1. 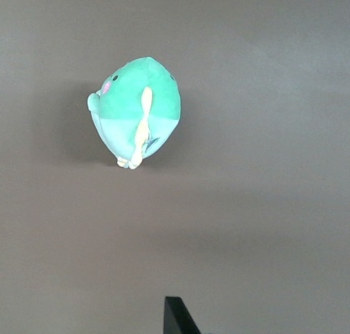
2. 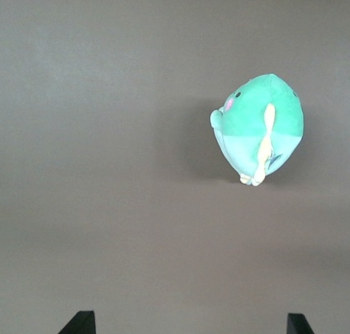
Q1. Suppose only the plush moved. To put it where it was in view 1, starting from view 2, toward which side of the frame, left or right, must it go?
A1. left

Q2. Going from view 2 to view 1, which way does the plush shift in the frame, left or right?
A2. left

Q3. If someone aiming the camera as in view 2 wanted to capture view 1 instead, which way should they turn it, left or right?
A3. right

